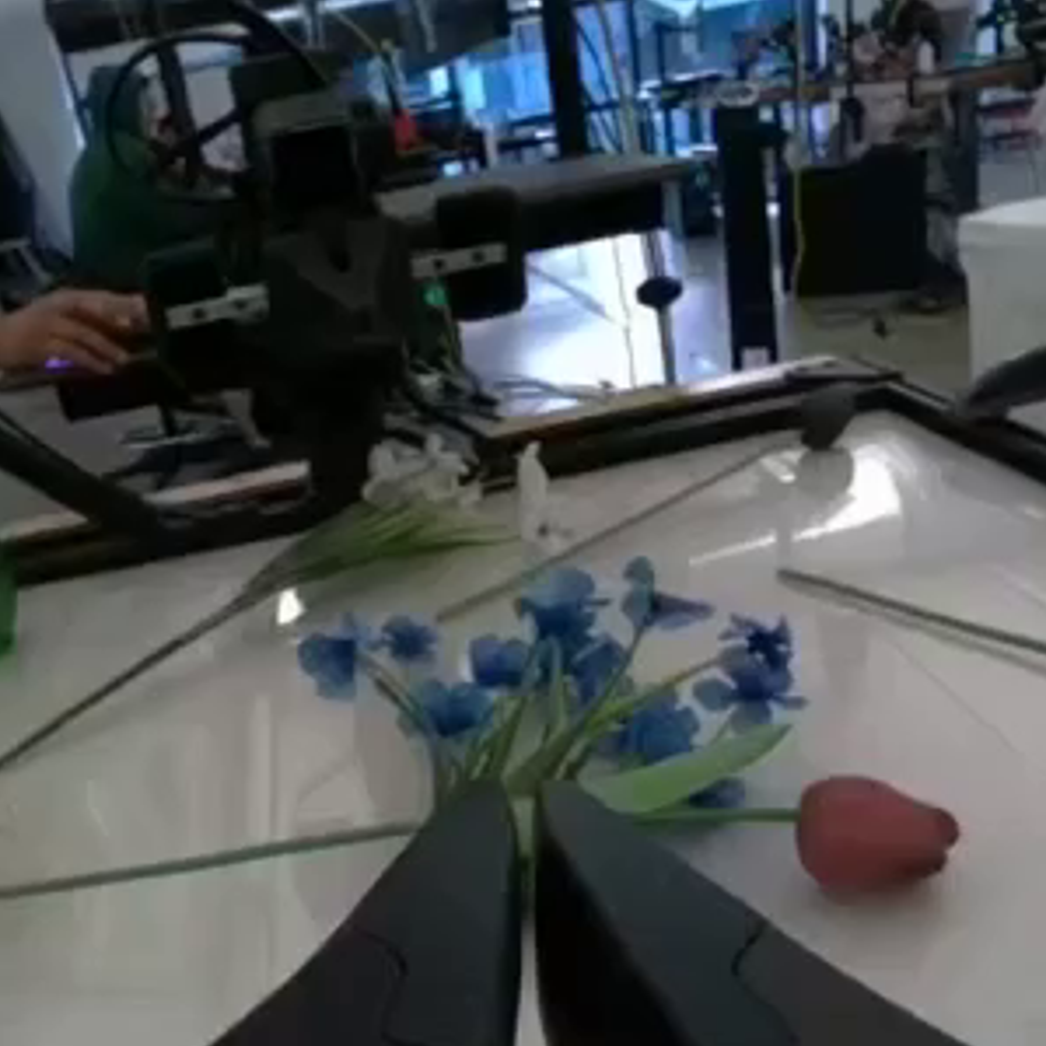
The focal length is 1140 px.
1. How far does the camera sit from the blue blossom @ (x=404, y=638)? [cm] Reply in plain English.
Roughly 53.1 cm from the viewpoint.
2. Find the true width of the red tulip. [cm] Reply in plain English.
Around 4.5 cm, I'd say.
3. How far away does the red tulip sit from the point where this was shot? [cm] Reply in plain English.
Close to 33.2 cm.
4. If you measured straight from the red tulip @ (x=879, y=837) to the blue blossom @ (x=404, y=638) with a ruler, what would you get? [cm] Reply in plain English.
Looks like 25.1 cm.
